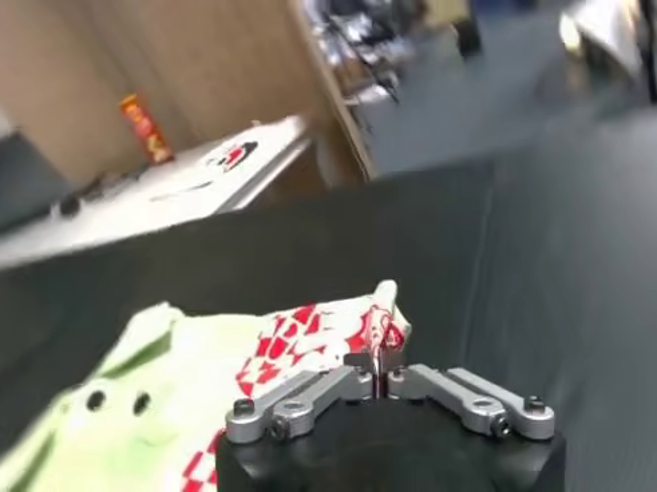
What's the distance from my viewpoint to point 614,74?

About 252.9 cm.

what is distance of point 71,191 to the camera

About 143.5 cm.

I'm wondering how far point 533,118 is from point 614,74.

About 58.6 cm.

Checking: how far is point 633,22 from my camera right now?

About 241.6 cm.

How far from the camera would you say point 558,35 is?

About 374.5 cm.

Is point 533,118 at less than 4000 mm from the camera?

Yes.

